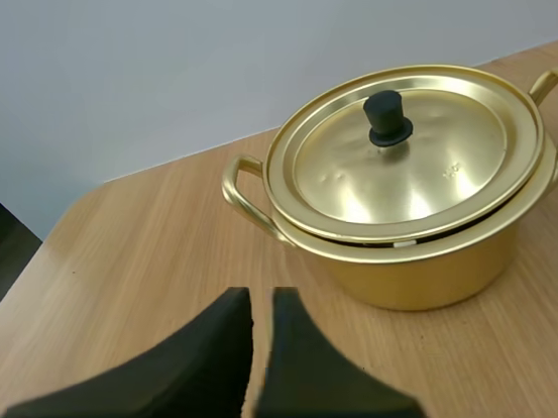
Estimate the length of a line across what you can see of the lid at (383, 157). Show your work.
Real size ≈ 16.0 cm
Edge pixels: (267, 181), (541, 126)
Size in the image = √((541 − 267)² + (181 − 126)²) = 279 px
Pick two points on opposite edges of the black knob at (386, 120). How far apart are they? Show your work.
Real size ≈ 3.2 cm
Edge pixels: (377, 92), (395, 144)
Size in the image = √((395 − 377)² + (144 − 92)²) = 55 px
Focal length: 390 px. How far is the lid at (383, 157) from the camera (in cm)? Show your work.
Depth = focal length × real size / size in the image = 390 × 16.0 / 279 = 22.4 cm
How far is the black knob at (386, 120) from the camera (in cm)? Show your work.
Depth = focal length × real size / size in the image = 390 × 3.2 / 55 = 22.7 cm
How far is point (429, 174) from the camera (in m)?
0.211
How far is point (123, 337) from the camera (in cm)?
29.3
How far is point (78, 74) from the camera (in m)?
0.433
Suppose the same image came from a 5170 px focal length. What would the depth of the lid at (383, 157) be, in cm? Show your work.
Depth = focal length × real size / size in the image = 5170 × 16.0 / 279 = 296.5 cm
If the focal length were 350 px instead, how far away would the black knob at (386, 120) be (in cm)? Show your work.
Depth = focal length × real size / size in the image = 350 × 3.2 / 55 = 20.4 cm
